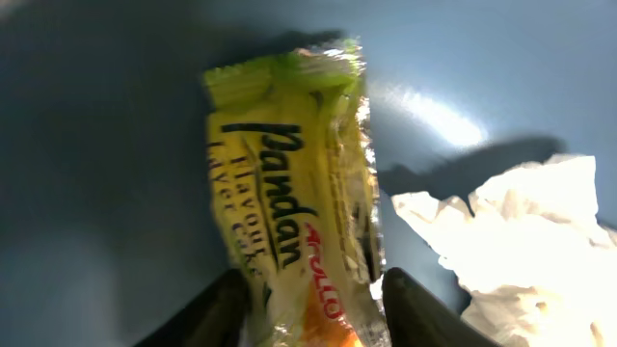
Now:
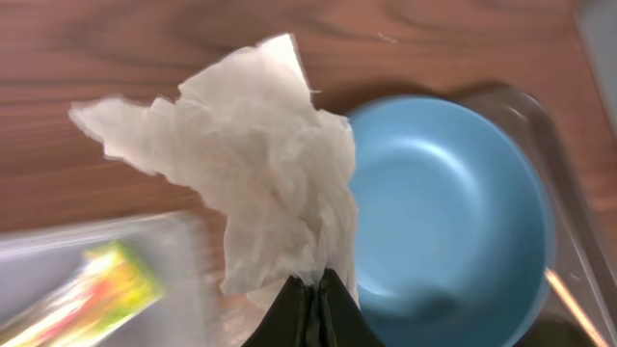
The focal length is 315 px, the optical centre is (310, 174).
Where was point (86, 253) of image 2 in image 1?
out of view
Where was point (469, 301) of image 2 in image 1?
out of view
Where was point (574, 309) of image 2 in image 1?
out of view
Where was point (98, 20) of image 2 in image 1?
out of view
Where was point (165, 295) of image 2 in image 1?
out of view
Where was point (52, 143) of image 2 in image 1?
out of view
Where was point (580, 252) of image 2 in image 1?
out of view
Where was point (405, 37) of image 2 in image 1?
out of view
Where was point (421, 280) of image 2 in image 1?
out of view
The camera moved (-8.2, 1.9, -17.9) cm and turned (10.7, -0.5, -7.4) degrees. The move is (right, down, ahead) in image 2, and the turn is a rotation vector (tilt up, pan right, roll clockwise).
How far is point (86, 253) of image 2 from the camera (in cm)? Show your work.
Same point in image 1: out of view, so can't triangulate
Depth by eye ≈ 24.1 cm
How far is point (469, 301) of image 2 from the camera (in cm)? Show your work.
Same point in image 1: out of view, so can't triangulate
Depth by eye ≈ 26.4 cm
